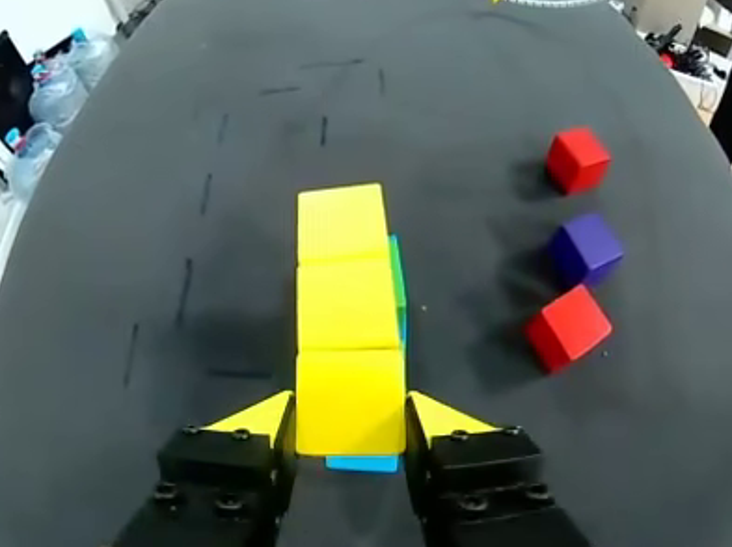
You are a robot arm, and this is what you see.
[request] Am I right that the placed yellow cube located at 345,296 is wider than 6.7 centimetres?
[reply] No
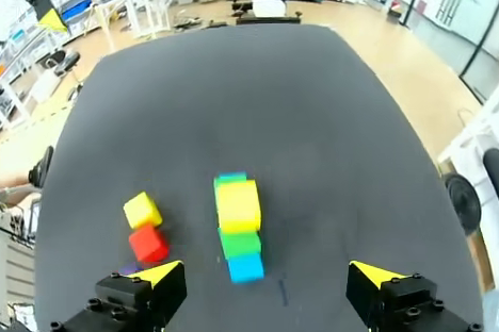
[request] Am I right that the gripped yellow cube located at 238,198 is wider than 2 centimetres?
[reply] Yes
